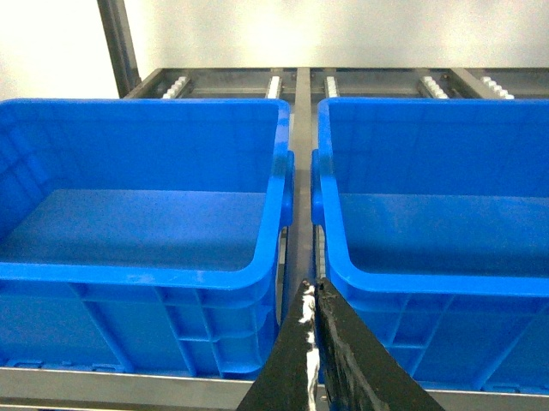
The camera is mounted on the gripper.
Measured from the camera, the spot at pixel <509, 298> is 23 cm away.
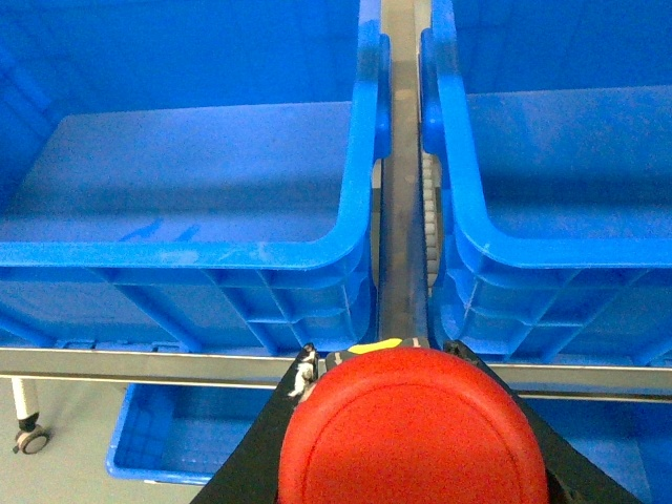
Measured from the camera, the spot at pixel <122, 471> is 65 cm away.
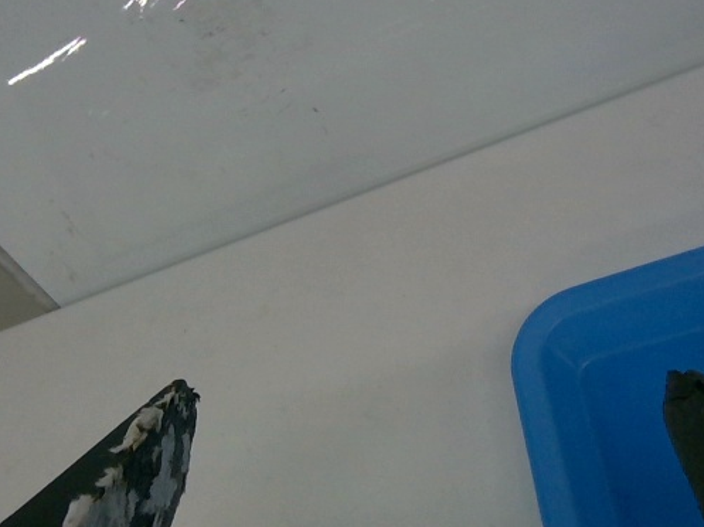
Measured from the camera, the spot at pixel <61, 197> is 49 cm away.
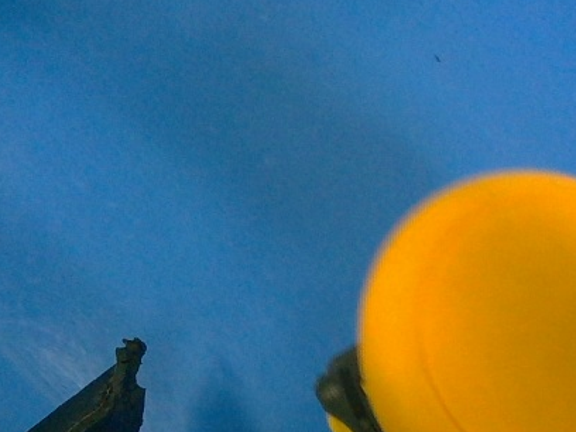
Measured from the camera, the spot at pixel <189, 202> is 14 cm away.
